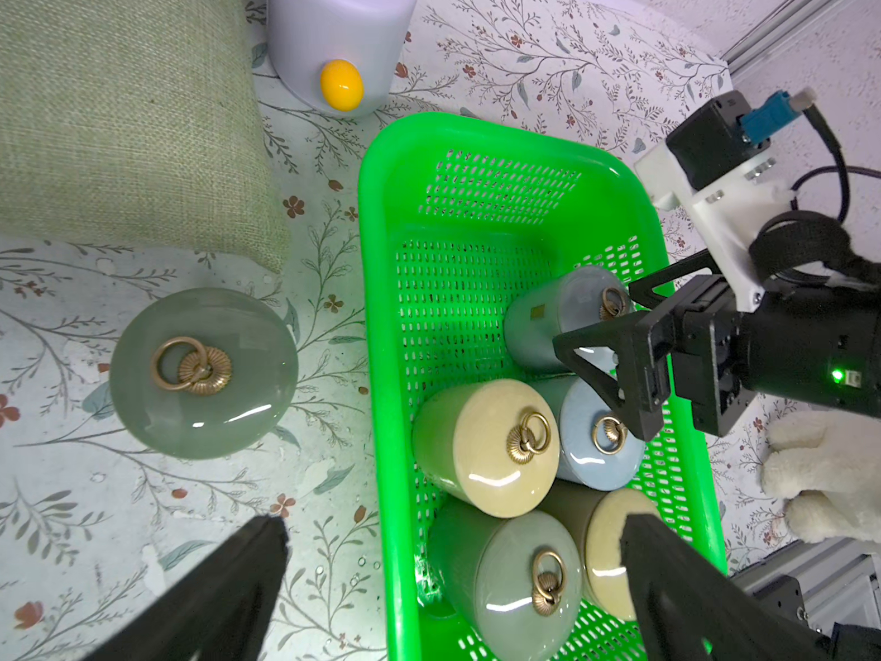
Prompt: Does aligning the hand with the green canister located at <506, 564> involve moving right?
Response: yes

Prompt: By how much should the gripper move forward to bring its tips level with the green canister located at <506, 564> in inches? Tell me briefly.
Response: Close to 2.9 inches.

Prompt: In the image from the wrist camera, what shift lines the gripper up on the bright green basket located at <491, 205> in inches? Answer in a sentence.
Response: The offset is 0.9 inches right and 0.9 inches up.

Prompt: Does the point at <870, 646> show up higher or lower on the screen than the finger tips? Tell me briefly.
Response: In the picture, the point at <870, 646> appears lower than the finger tips.

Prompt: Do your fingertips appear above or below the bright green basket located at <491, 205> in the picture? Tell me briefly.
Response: The fingertips appear below the bright green basket located at <491, 205> in the picture.

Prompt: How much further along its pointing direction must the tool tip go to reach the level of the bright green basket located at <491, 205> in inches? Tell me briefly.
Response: The bright green basket located at <491, 205>: 11.0 inches.

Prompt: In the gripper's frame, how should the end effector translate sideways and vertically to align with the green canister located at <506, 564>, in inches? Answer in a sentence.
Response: To line the gripper up with the green canister located at <506, 564> in its own frame, it should move 0.9 inches right and 5.1 inches down.

